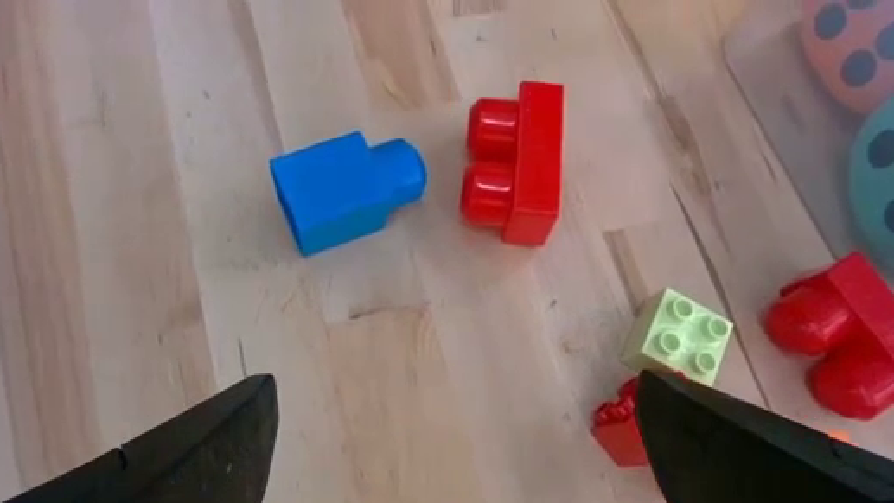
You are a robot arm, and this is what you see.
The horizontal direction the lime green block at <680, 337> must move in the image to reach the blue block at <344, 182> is left.
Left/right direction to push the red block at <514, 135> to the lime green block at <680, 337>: right.
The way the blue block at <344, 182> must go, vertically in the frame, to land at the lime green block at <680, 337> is down.
